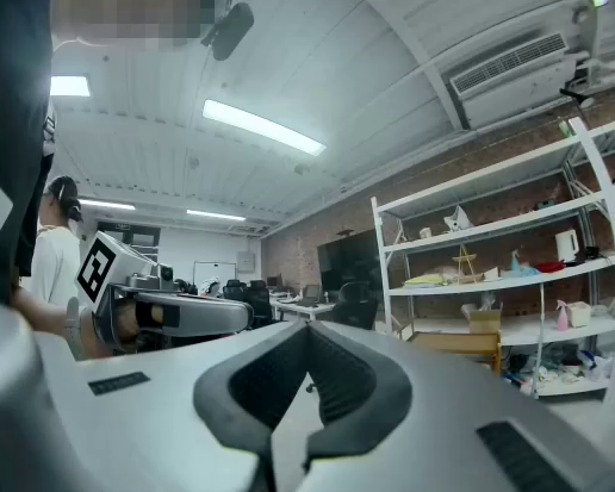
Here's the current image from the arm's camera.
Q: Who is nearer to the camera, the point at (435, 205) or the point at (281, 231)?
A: point at (435, 205)
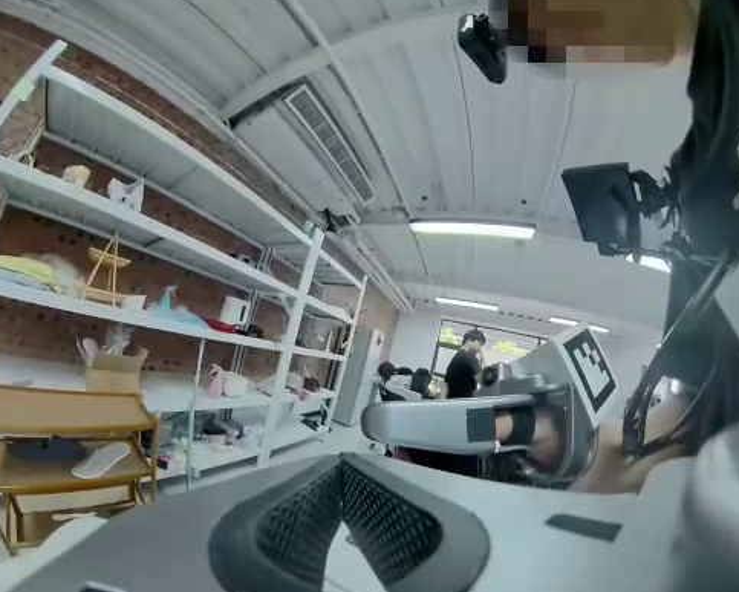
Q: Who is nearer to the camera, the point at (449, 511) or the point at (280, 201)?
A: point at (449, 511)
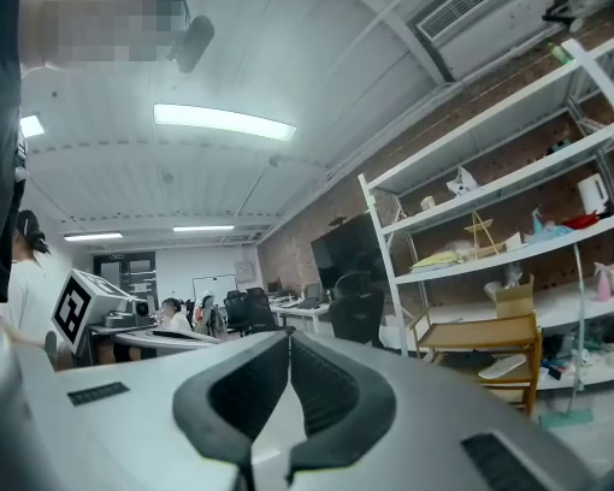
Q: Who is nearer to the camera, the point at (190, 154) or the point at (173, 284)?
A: point at (190, 154)
